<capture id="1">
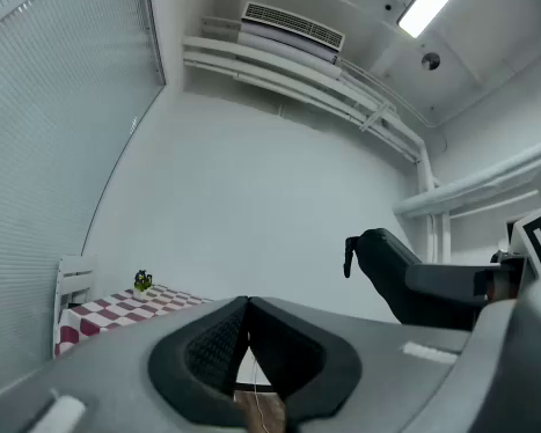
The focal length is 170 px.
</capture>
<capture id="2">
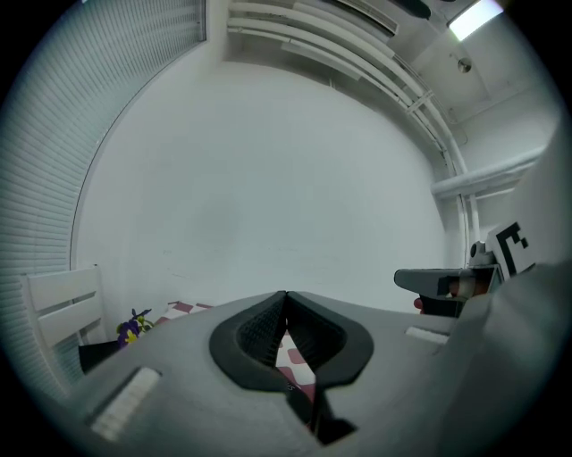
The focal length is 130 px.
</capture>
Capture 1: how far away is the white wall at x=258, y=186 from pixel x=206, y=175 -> Roughly 0.45 m in a straight line.
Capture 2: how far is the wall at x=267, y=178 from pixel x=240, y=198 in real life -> Around 0.17 m.
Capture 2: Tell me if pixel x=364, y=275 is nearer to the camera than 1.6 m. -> Yes.
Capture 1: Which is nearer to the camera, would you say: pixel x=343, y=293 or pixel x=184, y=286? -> pixel x=184, y=286
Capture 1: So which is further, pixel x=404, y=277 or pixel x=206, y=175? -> Pixel x=206, y=175 is the more distant one.
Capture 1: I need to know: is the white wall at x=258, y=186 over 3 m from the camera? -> No.
